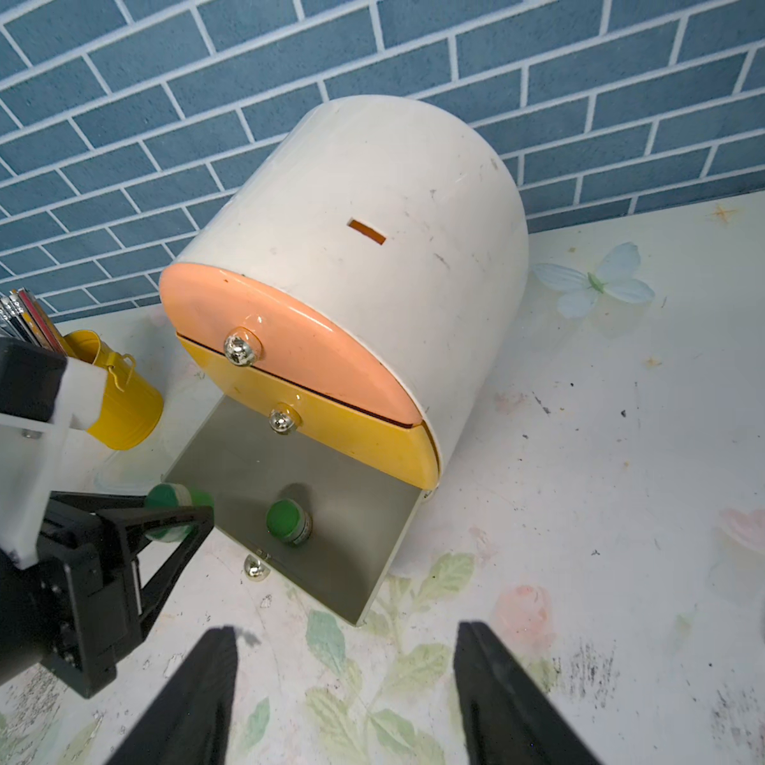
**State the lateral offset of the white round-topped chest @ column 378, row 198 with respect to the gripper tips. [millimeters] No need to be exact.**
Right: 23 mm.

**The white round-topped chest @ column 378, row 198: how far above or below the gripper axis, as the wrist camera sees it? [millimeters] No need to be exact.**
Up: 73 mm.

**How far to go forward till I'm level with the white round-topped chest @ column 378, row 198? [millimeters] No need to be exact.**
208 mm.

